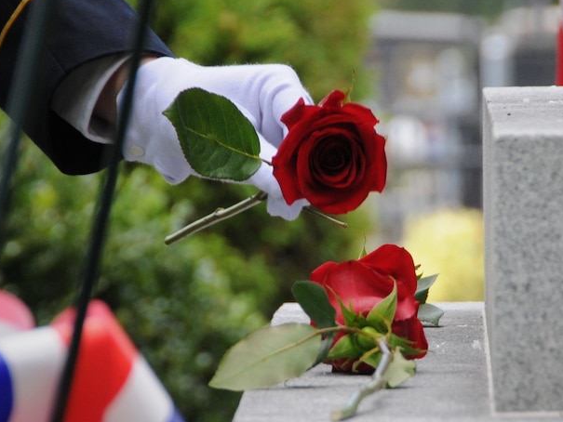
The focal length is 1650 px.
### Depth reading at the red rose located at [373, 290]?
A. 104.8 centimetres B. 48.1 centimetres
A

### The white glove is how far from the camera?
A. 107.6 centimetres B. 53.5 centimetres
A

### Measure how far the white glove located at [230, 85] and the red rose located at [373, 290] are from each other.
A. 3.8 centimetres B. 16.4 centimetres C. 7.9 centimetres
B

